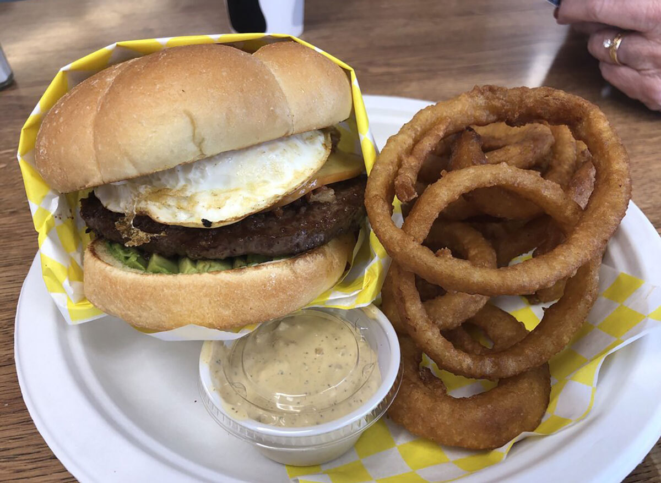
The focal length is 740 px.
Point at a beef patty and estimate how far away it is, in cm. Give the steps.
Pixel: (245, 231)
Opposite edges: (96, 234), (362, 220)
Size in the image = sqrt((362 - 96)**2 + (234 - 220)**2) = 266 px
Real size ~ 10.0 cm
Distance = focal length * real size / size in the image = 740 * 10.0 / 266 = 27.8 cm
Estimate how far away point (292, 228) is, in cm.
28.0
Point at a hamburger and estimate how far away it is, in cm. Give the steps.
Pixel: (209, 181)
Opposite edges: (48, 181), (363, 181)
Size in the image = 363 - 48 = 315 px
Real size ~ 11.6 cm
Distance = focal length * real size / size in the image = 740 * 11.6 / 315 = 27.3 cm
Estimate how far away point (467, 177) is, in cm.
27.5
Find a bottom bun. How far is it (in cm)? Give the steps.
Pixel: (212, 289)
Opposite edges: (87, 297), (339, 277)
Size in the image = sqrt((339 - 87)**2 + (297 - 277)**2) = 253 px
Real size ~ 9.3 cm
Distance = focal length * real size / size in the image = 740 * 9.3 / 253 = 27.2 cm
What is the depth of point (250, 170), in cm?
27.7
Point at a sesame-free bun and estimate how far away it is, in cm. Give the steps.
Pixel: (185, 110)
Opposite edges: (35, 147), (344, 73)
Size in the image = sqrt((344 - 35)**2 + (147 - 73)**2) = 318 px
Real size ~ 11.3 cm
Distance = focal length * real size / size in the image = 740 * 11.3 / 318 = 26.3 cm
